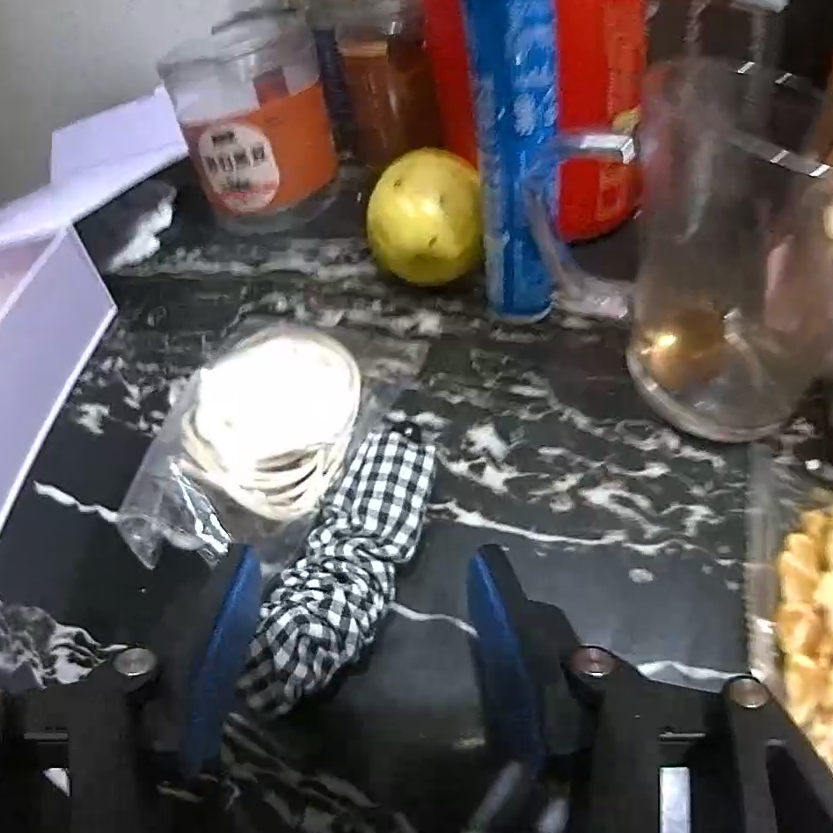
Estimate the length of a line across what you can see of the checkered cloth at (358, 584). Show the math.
Real size ~ 2.7 cm
Edges: (304, 551), (389, 603)
Size in pixels = sqrt((389 - 304)**2 + (603 - 551)**2) = 100 px
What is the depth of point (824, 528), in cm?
11.6
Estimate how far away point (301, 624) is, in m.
0.124
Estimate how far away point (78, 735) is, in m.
0.057
